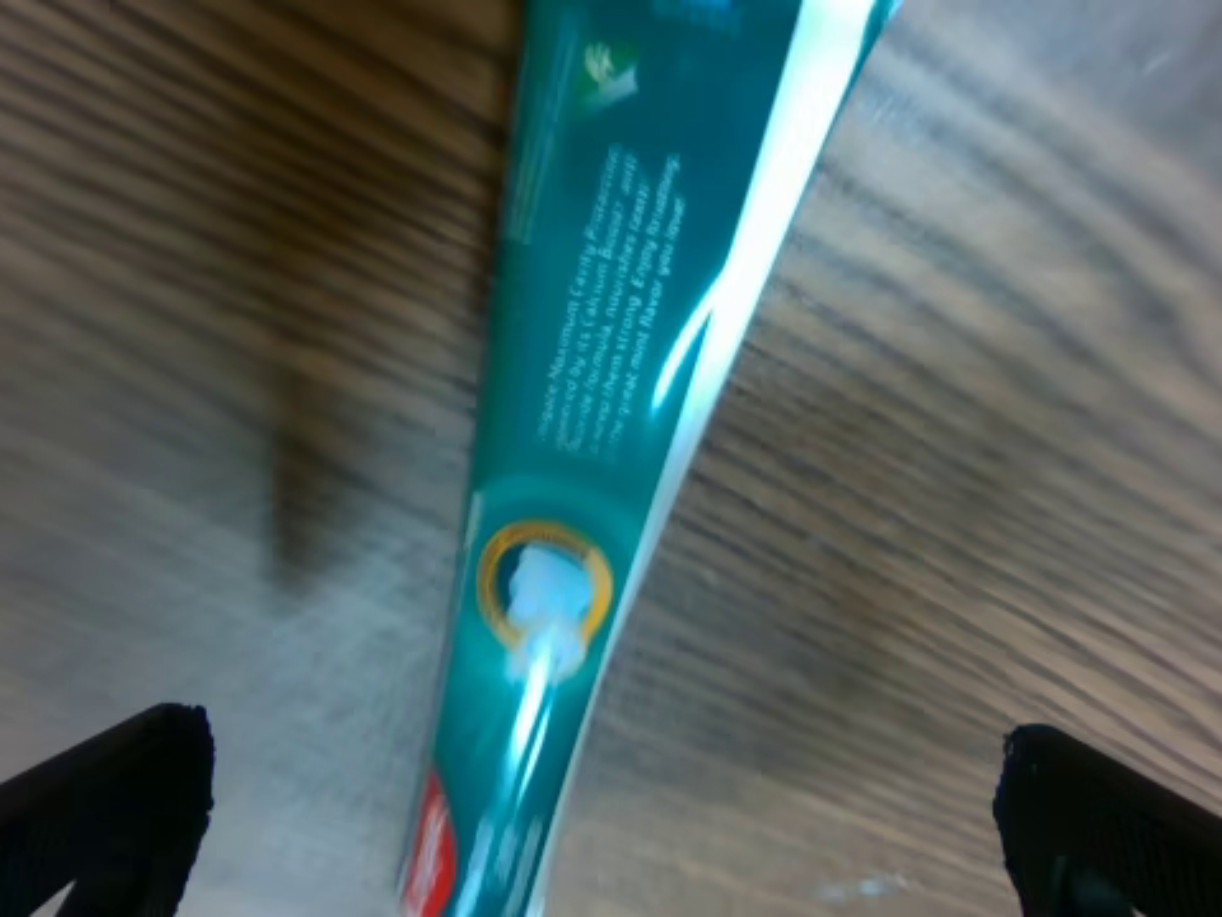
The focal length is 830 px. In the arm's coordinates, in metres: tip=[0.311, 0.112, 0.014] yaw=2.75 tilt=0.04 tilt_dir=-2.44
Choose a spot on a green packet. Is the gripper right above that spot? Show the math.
Green packet: pixel (681, 90)
Where the gripper would land: (592, 747)
Offset right in the image ≈ 0.007 m
Offset up in the image ≈ 0.070 m
Image right, in the arm's axes = (cos(yaw), sin(yaw)) = (cos(2.75), sin(2.75)) = (-0.924, 0.382)
Image up, in the arm's axes = (-sin(yaw), cos(yaw)) = (-0.382, -0.924)
Move = offset right * image right + offset up * image up = 0.007 * (-0.924, 0.382) + 0.070 * (-0.382, -0.924) = (-0.033, -0.062) m
Goal = tip + move = (0.311, 0.112) + (-0.033, -0.062) = (0.278, 0.050) m
Length of the move = sqrt((-0.033)^2 + (-0.062)^2) = 0.070 m
Lined up (within 0.02 m)? 0.070 >= 0.02, so no
